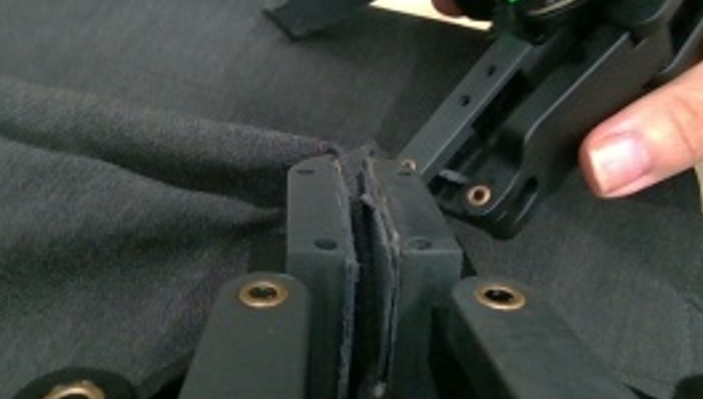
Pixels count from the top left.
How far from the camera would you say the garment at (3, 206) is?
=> 16.7 centimeters
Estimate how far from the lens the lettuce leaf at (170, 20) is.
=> lettuce leaf not visible
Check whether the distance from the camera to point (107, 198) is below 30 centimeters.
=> yes
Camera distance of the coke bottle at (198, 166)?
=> not in this picture
